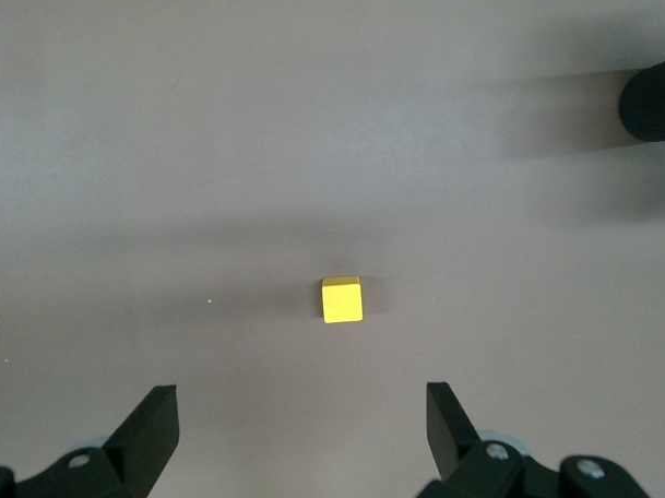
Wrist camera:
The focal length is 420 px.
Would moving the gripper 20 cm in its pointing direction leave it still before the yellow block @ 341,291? yes
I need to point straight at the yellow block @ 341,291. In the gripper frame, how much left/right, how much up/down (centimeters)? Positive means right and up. (2.8, -5.2)
